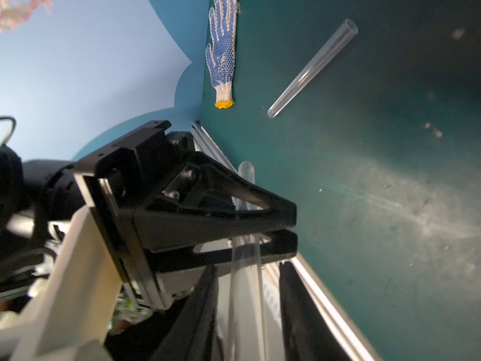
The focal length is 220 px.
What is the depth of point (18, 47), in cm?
44.2
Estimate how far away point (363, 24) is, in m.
0.196
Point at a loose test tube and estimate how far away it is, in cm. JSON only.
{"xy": [312, 68], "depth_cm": 25.1}
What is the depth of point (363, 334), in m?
0.221
